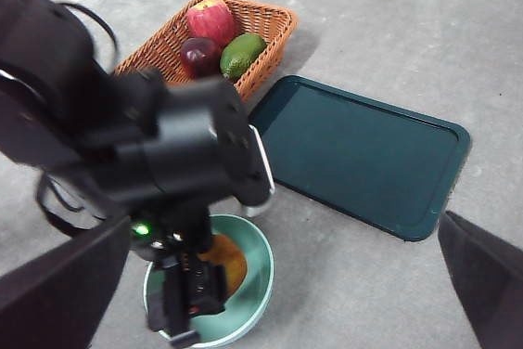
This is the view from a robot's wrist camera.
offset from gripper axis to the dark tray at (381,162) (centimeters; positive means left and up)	(-11.3, -14.6)
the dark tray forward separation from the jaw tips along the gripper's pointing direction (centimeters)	33.4
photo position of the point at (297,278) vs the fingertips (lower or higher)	lower
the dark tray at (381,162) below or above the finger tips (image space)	above
